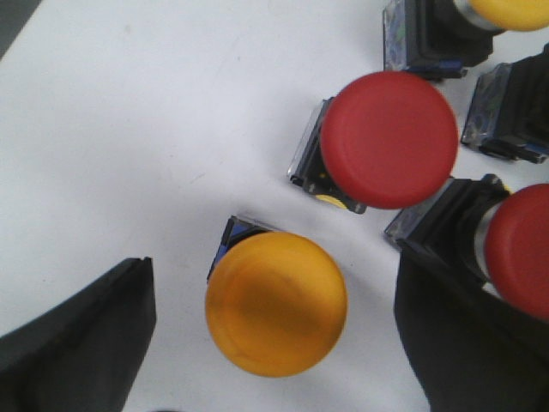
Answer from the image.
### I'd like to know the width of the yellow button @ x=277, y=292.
roughly 0.038 m

